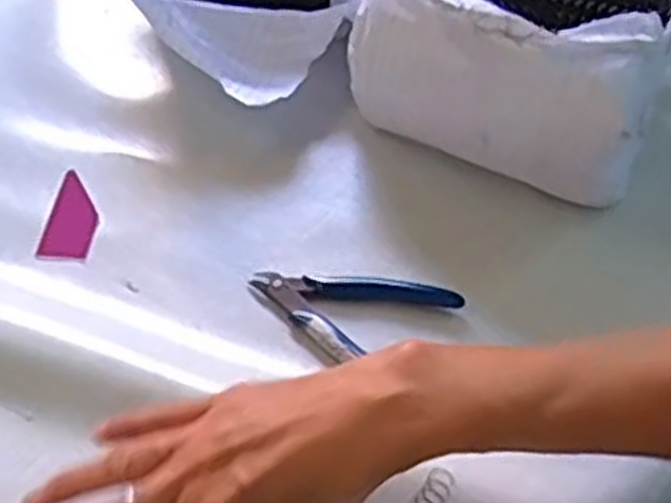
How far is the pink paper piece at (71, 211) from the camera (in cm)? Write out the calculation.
Edges: (74, 170), (43, 260)
Physical size ≈ 5.7 cm
Size in pixels = √((74 - 43)² + (260 - 170)²) = 95 px
Focal length ≈ 910 px
Distance = focal length × physical size / size in pixels = 910 × 5.7 / 95 = 54.6 cm
